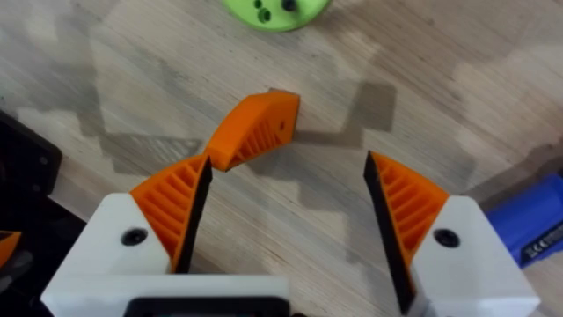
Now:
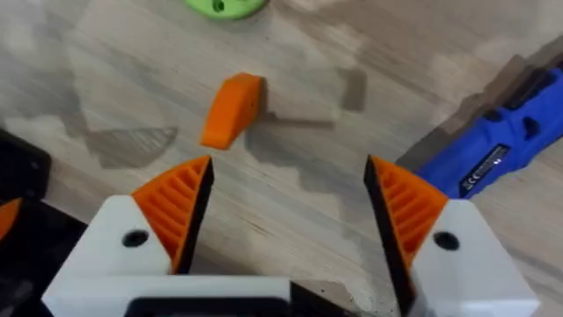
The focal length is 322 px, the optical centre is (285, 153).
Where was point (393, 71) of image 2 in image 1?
[454, 108]
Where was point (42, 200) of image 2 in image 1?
[48, 196]
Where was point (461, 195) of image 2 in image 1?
[522, 260]
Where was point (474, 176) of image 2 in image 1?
[541, 243]
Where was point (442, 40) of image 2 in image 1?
[518, 80]
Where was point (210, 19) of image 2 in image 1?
[253, 29]
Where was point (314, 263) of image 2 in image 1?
[332, 301]
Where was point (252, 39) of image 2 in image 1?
[296, 54]
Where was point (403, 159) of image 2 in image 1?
hidden
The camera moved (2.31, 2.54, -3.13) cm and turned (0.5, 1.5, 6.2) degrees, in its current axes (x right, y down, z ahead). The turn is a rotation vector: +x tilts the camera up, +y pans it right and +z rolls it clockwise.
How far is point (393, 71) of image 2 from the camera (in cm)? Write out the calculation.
Same point in image 1: (454, 108)
Lens distortion: small
Corrected for the turn = (454, 108) rotated by (-0.5, -1.5, -6.2) degrees = (438, 94)
Parallax in x = 438 - 393 = 45 px
Pixels from centre = 438 - 285 = 153 px
Depth = (focal length * move right - pixels from centre * move ahead) / parallax = (322 * 2.31 - 153 * (-3.13)) / 45 = (743.82 - (-478.89)) / 45 = 1222.71 / 45 = 27.2 cm
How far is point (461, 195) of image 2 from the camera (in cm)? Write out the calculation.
Same point in image 1: (522, 260)
Lens distortion: small
Corrected for the turn = (522, 260) rotated by (-0.5, -1.5, -6.2) degrees = (520, 236)
Parallax in x = 520 - 461 = 59 px
Pixels from centre = 520 - 285 = 235 px
Depth = (focal length * move right - pixels from centre * move ahead) / parallax = (322 * 2.31 - 235 * (-3.13)) / 59 = (743.82 - (-735.55)) / 59 = 1479.37 / 59 = 25.1 cm
